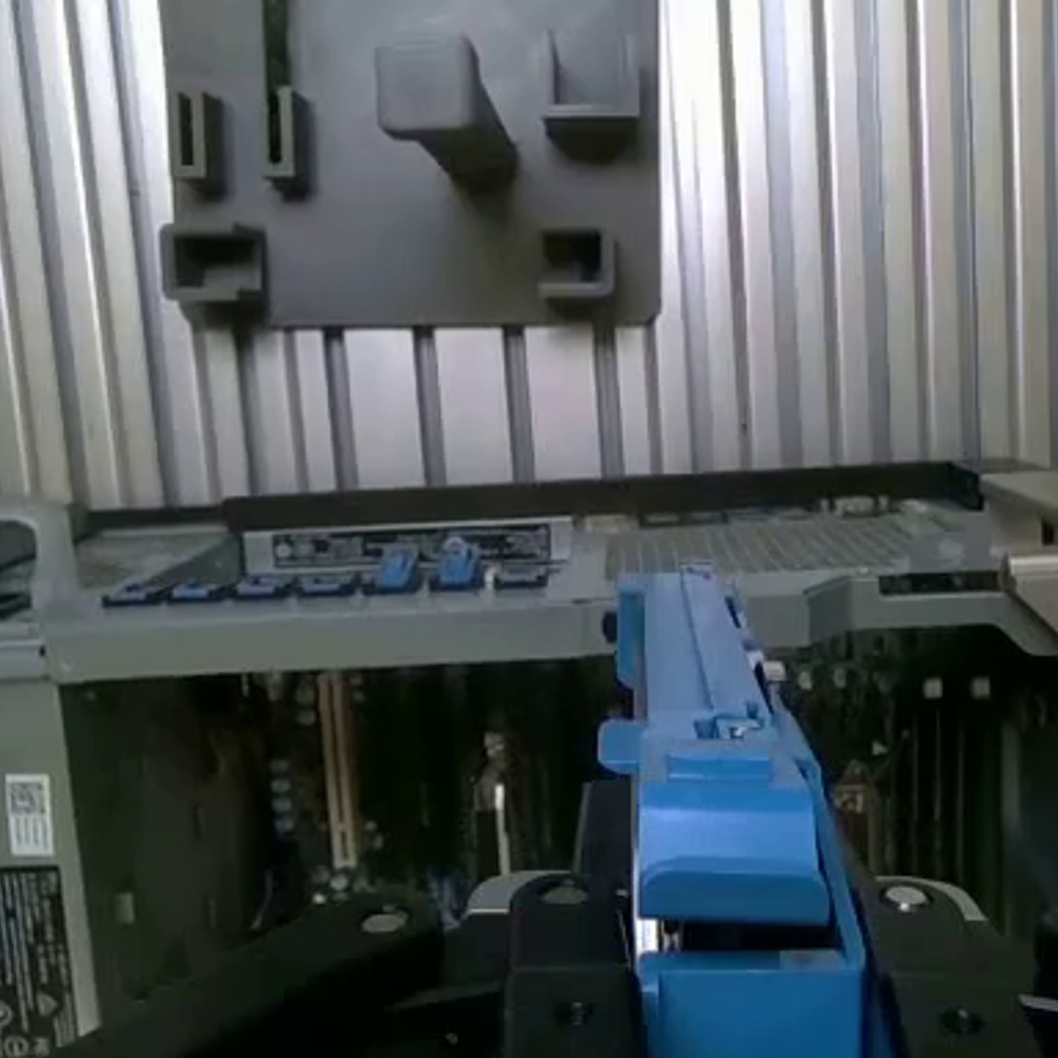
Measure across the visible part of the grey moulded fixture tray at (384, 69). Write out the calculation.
True span: about 20.2 cm
Edges: (165, 71), (656, 67)
Span in the image = sqrt((656 - 165)^2 + (71 - 67)^2) = 491 px
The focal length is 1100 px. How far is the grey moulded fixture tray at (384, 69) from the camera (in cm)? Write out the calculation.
Depth = focal length * true span / span in the image = 1100 * 20.2 / 491 = 45.3 cm
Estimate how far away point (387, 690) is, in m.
0.477
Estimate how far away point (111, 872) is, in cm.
35.0
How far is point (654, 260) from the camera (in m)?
0.462
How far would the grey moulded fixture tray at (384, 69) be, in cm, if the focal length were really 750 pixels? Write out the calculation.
Depth = focal length * true span / span in the image = 750 * 20.2 / 491 = 30.9 cm
